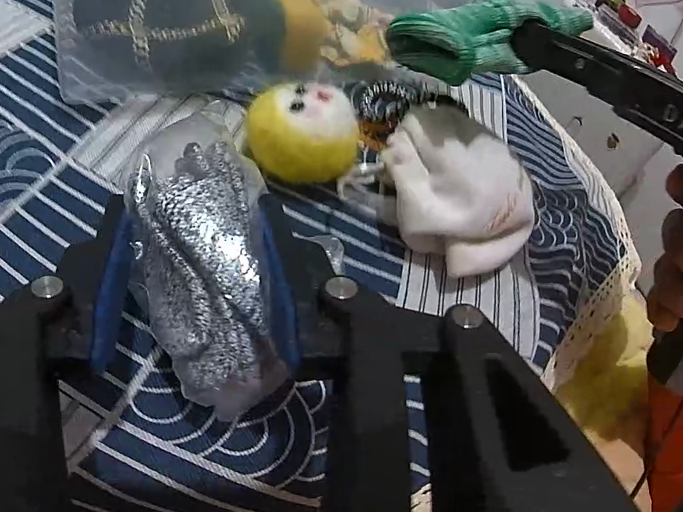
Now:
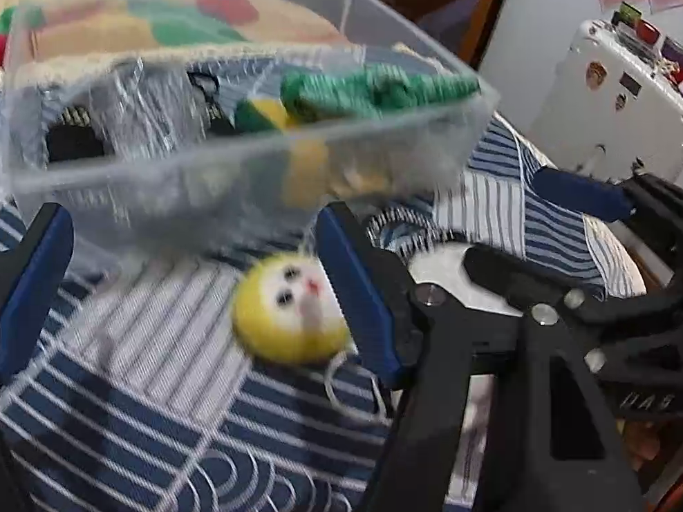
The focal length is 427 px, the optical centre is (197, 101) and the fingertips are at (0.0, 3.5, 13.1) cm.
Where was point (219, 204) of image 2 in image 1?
[228, 46]
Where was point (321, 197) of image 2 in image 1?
[317, 64]
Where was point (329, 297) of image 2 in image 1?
[338, 105]
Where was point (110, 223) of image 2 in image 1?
[130, 52]
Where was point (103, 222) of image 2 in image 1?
[123, 49]
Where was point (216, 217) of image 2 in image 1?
[222, 66]
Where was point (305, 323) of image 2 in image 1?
[318, 125]
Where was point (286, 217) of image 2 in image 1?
[285, 76]
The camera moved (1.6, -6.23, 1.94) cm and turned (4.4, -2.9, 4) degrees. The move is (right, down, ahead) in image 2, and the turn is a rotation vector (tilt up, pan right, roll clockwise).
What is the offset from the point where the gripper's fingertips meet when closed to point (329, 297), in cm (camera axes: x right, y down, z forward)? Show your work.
Same point in image 1: (338, 105)
Lens distortion: too large to triangulate
Depth ≈ 14.1 cm
Right of the camera ≈ 4.9 cm
Down from the camera ≈ 7.3 cm
Offset = (right, down, depth) − fingertips = (4.9, 7.3, 14.1) − (0.0, 3.5, 13.1) = (4.9, 3.8, 1.0) cm
Would the fingertips close on that exact spot? no
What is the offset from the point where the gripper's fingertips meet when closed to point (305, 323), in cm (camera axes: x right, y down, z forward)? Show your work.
Same point in image 1: (318, 125)
Lens distortion: too large to triangulate
Depth ≈ 13.6 cm
Right of the camera ≈ 3.9 cm
Down from the camera ≈ 8.1 cm
Offset = (right, down, depth) − fingertips = (3.9, 8.1, 13.6) − (0.0, 3.5, 13.1) = (3.9, 4.6, 0.5) cm
Would the fingertips close on that exact spot? no
